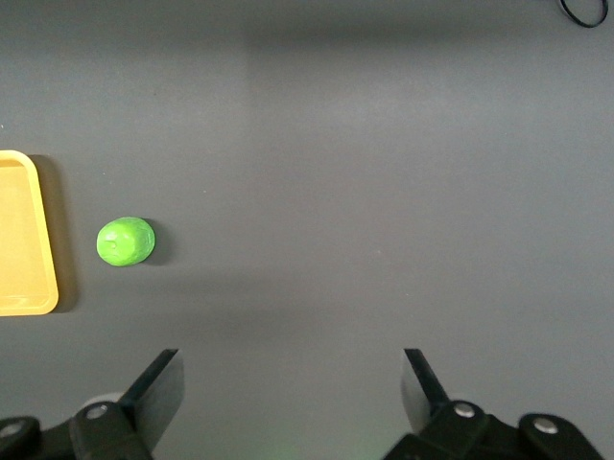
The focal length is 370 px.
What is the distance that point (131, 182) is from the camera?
1.948ft

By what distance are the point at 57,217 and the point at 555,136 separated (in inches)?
31.64

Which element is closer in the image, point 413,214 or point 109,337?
point 413,214

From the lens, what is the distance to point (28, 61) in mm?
568

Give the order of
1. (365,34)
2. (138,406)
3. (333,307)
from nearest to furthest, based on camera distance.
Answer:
(138,406), (365,34), (333,307)

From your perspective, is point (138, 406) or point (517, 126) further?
point (517, 126)

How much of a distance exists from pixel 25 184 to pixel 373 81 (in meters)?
0.579

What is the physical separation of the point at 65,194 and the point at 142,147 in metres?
0.153

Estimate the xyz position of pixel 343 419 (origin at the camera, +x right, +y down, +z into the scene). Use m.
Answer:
(0.061, 0.332, 0.653)

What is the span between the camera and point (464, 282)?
605mm

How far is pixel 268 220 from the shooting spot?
597mm

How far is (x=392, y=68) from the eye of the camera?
0.553 metres

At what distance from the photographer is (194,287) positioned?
0.620 metres

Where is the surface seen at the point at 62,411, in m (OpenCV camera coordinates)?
(-0.448, 0.327, 0.667)

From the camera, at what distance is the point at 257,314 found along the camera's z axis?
0.625 metres

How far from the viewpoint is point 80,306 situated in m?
0.632

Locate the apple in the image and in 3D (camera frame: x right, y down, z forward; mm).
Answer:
(126, 241), at (-267, 14, 537)

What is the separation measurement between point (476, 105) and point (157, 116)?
1.605 ft
